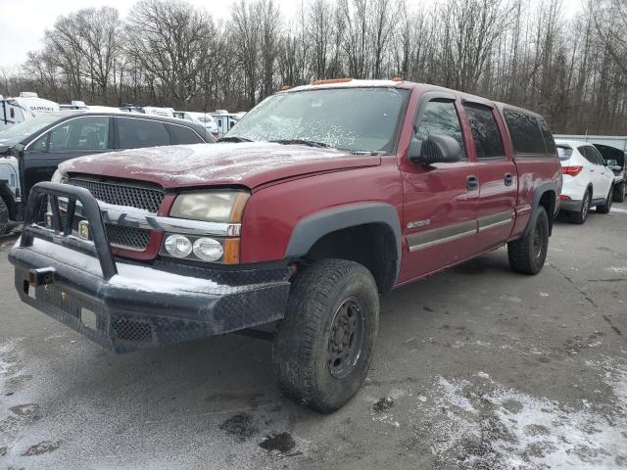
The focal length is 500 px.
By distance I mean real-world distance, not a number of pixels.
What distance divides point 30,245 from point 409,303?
3.17 m

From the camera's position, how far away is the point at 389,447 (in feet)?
8.00

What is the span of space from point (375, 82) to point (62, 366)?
2.93 metres

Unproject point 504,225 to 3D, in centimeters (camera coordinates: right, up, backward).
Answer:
(176, 9, -460)

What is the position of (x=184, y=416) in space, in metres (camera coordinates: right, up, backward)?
(-0.70, -0.98, -2.69)

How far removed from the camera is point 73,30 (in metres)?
60.0

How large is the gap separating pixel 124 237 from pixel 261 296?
0.78m

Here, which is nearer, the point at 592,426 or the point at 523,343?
the point at 592,426

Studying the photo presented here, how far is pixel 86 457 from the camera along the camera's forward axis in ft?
7.57

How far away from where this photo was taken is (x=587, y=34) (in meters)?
32.2

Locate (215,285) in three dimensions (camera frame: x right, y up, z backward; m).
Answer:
(-0.43, -0.22, -2.16)

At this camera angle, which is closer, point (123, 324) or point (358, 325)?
point (123, 324)

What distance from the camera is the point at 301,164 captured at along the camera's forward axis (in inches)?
98.5

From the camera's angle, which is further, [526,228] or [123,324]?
[526,228]

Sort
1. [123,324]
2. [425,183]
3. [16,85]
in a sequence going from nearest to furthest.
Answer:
[123,324] → [425,183] → [16,85]

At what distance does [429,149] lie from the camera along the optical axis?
3135mm

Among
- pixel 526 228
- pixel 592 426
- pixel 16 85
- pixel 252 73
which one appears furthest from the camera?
pixel 16 85

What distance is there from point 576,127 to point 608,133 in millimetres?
2613

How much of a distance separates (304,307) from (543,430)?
4.67 ft

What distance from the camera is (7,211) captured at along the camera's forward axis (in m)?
6.49

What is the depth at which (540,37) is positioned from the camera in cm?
3338

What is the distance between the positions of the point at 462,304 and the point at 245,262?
3.08m

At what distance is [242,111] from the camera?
42.0 metres
